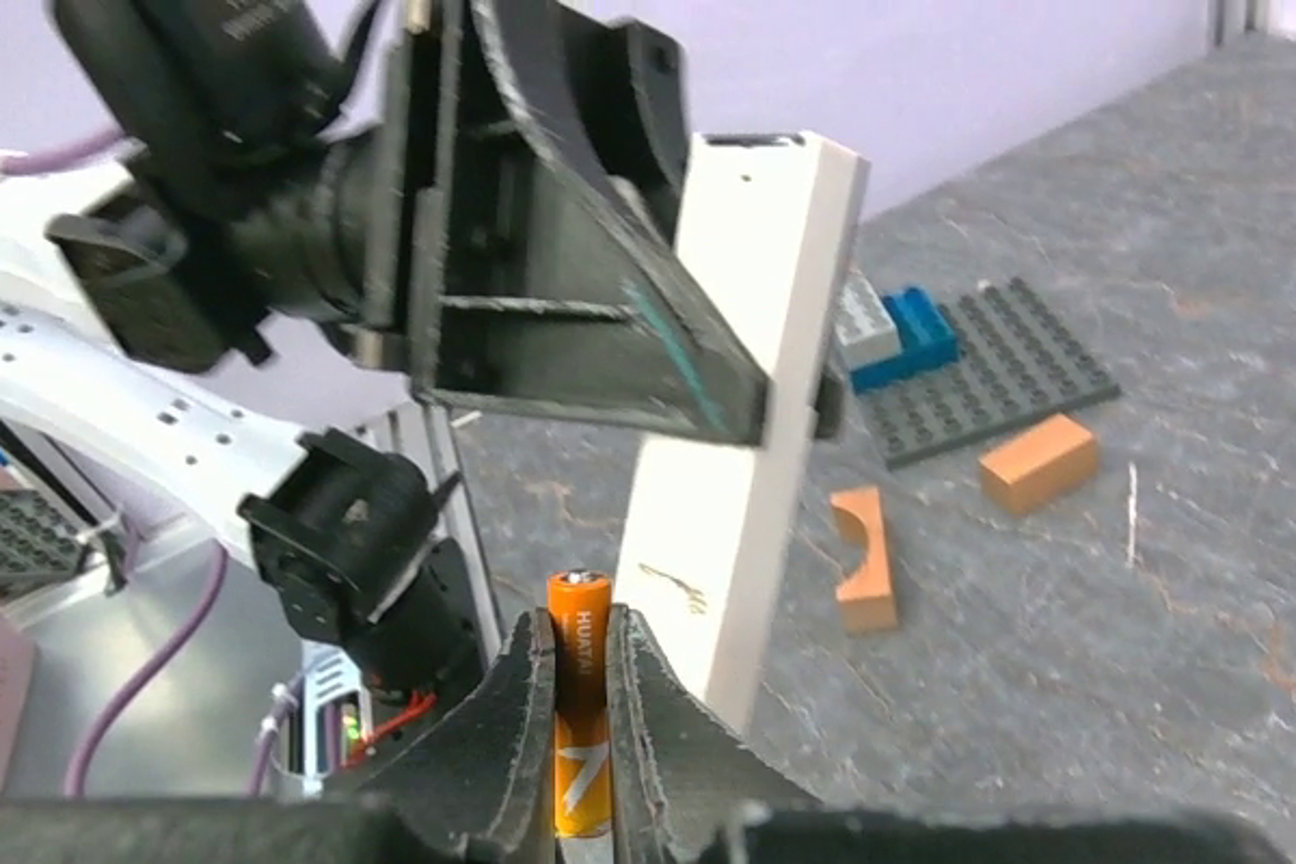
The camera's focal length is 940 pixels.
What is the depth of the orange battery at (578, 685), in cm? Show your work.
Actual size ~ 3.8 cm
Endpoints: (578, 571), (578, 837)
Apparent size = 837 - 571 = 266 px
Depth = focal length * actual size / apparent size = 940 * 3.8 / 266 = 13.4 cm
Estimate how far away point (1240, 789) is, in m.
0.339
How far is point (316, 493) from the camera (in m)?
0.448
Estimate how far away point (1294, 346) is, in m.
0.479
